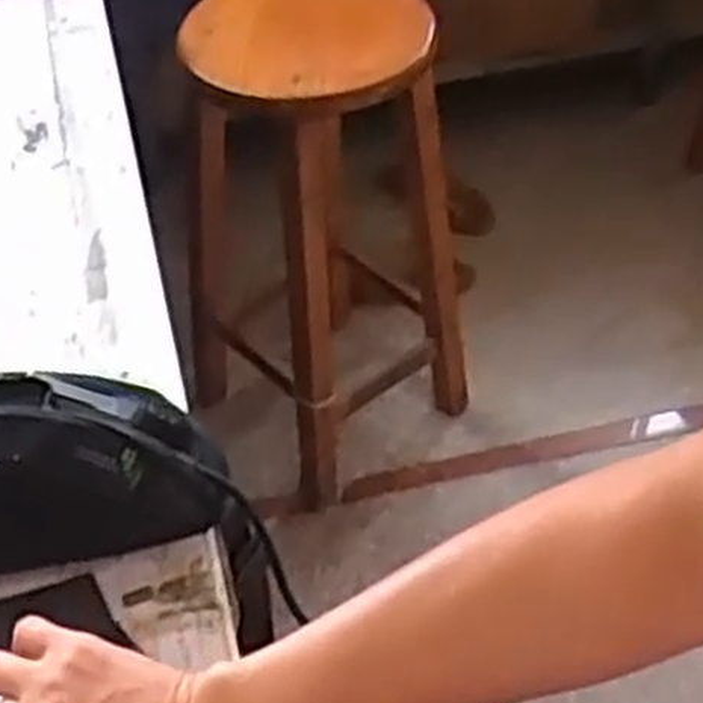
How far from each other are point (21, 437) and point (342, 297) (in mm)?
1238

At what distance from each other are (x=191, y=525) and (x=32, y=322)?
0.223 metres

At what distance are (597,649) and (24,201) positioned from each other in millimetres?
611

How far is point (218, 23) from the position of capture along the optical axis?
55.42 inches

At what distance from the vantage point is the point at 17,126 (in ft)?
3.134

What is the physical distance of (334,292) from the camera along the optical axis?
5.942 feet

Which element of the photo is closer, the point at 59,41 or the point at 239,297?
the point at 59,41

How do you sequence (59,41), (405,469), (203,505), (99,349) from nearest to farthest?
1. (203,505)
2. (99,349)
3. (59,41)
4. (405,469)

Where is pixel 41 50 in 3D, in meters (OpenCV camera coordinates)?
(-0.271, -0.263, 1.038)

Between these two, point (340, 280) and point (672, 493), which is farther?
point (340, 280)

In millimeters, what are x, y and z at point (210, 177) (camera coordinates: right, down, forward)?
(-185, -228, 1565)

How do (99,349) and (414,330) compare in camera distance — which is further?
(414,330)

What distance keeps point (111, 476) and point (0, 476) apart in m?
0.057

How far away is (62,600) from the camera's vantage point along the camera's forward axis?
24.32 inches

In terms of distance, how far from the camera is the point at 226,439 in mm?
1759

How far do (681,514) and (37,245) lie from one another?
54.8 centimetres

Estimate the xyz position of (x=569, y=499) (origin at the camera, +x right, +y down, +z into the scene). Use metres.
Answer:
(0.084, 0.057, 0.462)

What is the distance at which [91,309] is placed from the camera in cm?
79.8

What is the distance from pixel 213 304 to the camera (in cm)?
171.0

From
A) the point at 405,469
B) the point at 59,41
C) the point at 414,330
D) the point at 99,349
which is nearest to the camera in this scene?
the point at 99,349

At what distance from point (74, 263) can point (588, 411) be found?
45.81 inches

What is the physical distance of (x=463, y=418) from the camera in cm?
176.3

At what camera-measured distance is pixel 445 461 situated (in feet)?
5.511
